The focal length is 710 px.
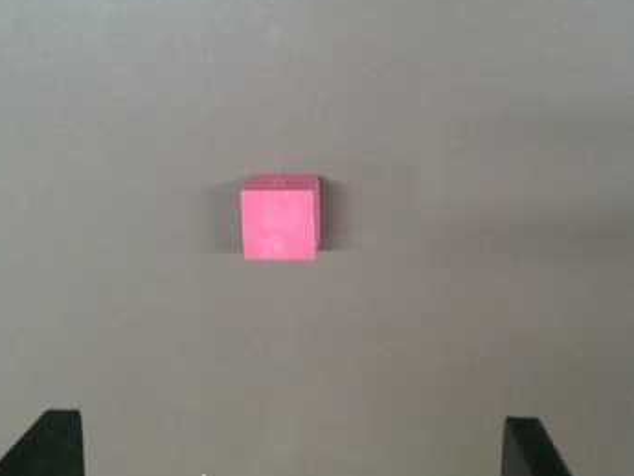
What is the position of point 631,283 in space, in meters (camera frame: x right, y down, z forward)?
(0.283, 0.041, 0.635)

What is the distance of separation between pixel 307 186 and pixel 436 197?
0.392ft

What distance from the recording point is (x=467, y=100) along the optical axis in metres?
0.60

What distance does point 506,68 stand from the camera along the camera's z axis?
1.929 ft

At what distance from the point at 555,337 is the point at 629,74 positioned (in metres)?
0.24

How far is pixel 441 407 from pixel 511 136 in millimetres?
262

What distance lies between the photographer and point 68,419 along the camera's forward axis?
14.7cm

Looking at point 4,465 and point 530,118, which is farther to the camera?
point 530,118

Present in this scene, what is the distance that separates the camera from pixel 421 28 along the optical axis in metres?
0.58

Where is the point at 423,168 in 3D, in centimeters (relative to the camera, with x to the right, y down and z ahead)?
(9.3, -6.1, 61.7)

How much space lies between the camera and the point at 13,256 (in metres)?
0.67

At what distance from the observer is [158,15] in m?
0.59

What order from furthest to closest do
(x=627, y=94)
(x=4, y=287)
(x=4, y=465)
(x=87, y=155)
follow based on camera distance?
1. (x=4, y=287)
2. (x=87, y=155)
3. (x=627, y=94)
4. (x=4, y=465)

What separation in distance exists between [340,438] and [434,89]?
1.123ft

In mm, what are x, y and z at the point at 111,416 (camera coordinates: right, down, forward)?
(-198, 171, 706)

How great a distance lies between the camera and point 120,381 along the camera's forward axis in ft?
2.28

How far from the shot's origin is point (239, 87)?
1.992ft

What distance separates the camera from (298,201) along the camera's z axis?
57.3cm

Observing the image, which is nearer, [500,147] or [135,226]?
[500,147]

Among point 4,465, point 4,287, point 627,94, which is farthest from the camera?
point 4,287

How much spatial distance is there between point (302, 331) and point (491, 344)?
175 millimetres

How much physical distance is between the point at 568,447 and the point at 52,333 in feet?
1.65

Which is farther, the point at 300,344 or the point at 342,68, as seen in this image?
the point at 300,344
